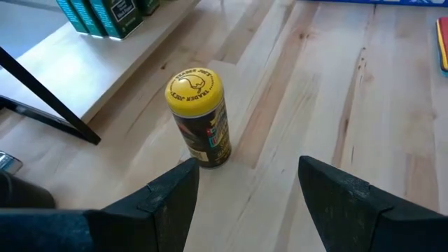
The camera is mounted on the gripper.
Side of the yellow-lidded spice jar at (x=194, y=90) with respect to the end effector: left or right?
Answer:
left
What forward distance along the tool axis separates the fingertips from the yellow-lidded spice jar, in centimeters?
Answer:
approximately 8.4 cm
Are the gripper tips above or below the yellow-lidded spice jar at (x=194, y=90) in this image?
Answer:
below
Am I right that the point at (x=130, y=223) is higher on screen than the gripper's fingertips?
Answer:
no
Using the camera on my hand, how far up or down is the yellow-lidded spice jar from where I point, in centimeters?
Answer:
2.2 cm up
